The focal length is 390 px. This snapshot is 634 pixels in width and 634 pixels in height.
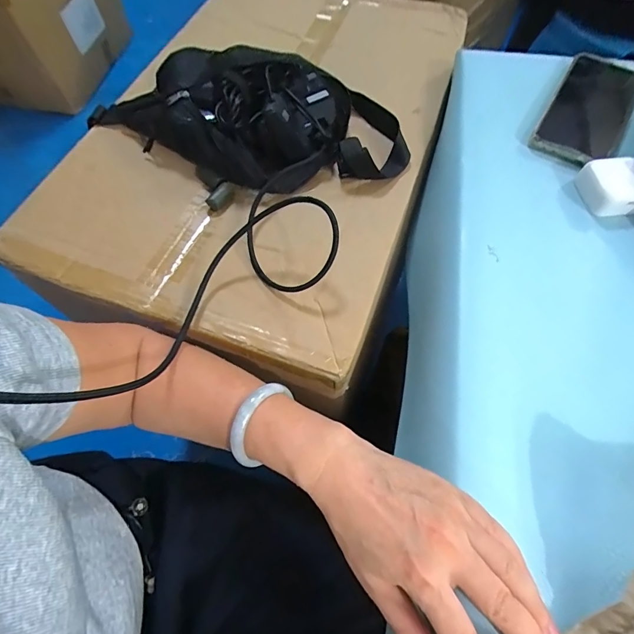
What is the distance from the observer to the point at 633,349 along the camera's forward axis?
0.306m

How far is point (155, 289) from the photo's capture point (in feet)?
1.243

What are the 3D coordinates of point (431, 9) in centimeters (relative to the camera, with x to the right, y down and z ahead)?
(16.9, -45.4, 56.9)

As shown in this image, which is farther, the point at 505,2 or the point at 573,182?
the point at 505,2

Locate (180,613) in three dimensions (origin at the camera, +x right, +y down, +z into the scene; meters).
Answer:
(-0.133, 0.288, 0.374)

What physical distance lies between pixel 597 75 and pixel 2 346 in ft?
1.964

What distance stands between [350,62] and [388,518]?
2.038 ft

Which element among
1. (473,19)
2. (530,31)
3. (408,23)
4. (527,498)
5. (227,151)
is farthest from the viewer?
(530,31)

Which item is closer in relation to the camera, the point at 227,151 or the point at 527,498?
the point at 527,498

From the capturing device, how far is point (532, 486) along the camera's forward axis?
26.8 cm

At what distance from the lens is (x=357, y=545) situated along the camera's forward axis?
0.780 ft

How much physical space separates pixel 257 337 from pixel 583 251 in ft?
0.989

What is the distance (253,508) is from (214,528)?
43mm

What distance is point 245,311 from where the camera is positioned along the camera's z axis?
0.359 m

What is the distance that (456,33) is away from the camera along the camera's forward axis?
53.8 cm

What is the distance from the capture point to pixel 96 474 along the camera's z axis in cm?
39.3

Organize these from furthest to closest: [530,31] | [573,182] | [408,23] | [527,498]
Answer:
[530,31]
[408,23]
[573,182]
[527,498]

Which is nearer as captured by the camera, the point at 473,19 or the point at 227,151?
the point at 227,151

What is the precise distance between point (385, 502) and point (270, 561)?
0.769 ft

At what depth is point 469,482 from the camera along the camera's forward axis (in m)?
0.272

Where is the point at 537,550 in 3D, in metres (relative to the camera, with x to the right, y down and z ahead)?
(0.144, 0.153, 0.252)

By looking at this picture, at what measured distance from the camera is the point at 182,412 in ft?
0.977

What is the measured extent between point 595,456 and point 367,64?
23.67 inches
